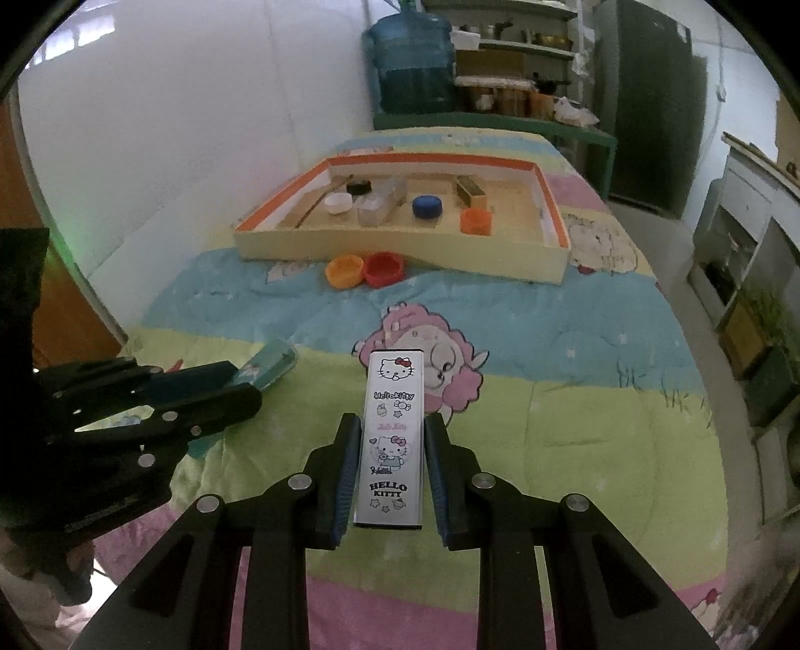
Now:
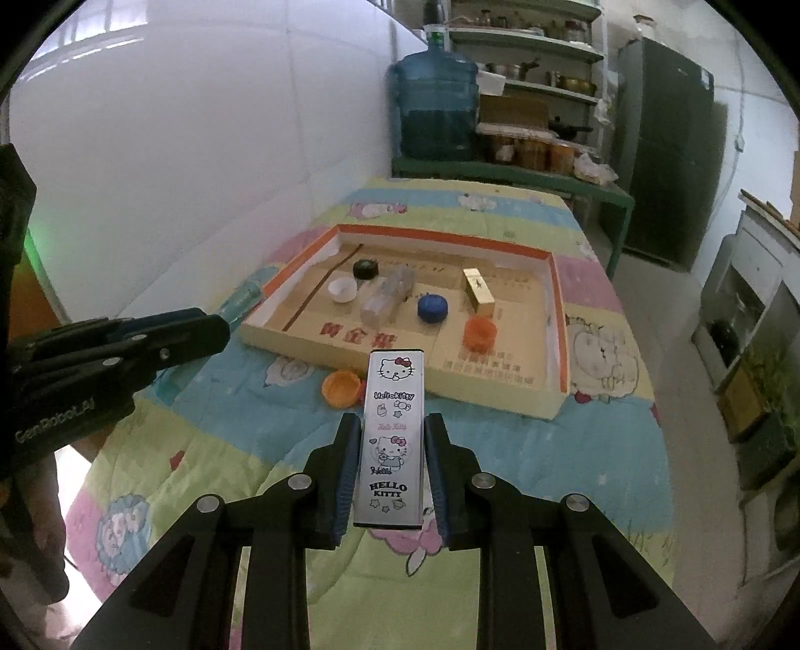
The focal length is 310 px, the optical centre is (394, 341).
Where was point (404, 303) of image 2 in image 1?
[399, 208]
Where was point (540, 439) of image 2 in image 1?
[552, 299]
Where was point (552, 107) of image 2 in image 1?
[529, 63]
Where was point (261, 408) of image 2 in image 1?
[263, 303]
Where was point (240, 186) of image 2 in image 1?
[232, 133]
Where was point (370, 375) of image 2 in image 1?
moved
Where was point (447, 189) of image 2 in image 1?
[430, 133]
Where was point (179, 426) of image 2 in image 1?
[178, 339]
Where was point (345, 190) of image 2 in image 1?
[331, 142]
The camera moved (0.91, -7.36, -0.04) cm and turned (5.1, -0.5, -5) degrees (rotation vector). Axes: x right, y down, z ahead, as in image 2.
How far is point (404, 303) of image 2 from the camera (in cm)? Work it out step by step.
In image 1: (399, 208)
Lens distortion: too large to triangulate
Estimated depth: about 31.8 cm
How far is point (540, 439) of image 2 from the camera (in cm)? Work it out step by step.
In image 1: (552, 299)
Lens distortion: too large to triangulate
Estimated depth: about 20.1 cm
